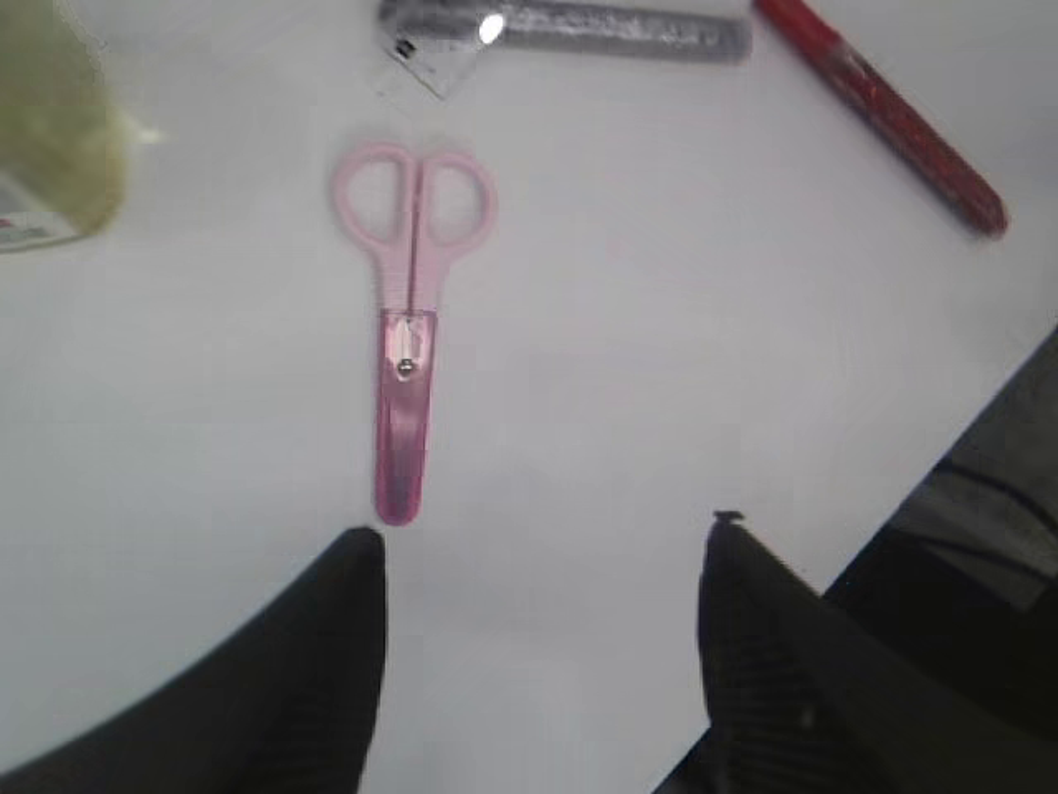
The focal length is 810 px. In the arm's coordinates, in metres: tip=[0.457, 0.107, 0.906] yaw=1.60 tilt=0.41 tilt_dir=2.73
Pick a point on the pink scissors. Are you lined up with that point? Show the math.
Pink scissors: at (409, 316)
Spot straight below the gripper: (455, 467)
Offset right in the image ≈ -0.016 m
Offset up in the image ≈ 0.048 m
Image right, in the arm's axes = (cos(yaw), sin(yaw)) = (cos(1.60), sin(1.60)) = (-0.029, 1.000)
Image up, in the arm's axes = (-sin(yaw), cos(yaw)) = (-1.000, -0.029)
Move = offset right × image right + offset up × image up = -0.016 × (-0.029, 1.000) + 0.048 × (-1.000, -0.029) = (-0.048, -0.017) m
Goal = tip + move = (0.457, 0.107) + (-0.048, -0.017) = (0.409, 0.090) m
Distance to move = √((-0.048)² + (-0.017)²) = 0.051 m
Lined up (within 0.02 m)? 0.051 ≥ 0.02, so no
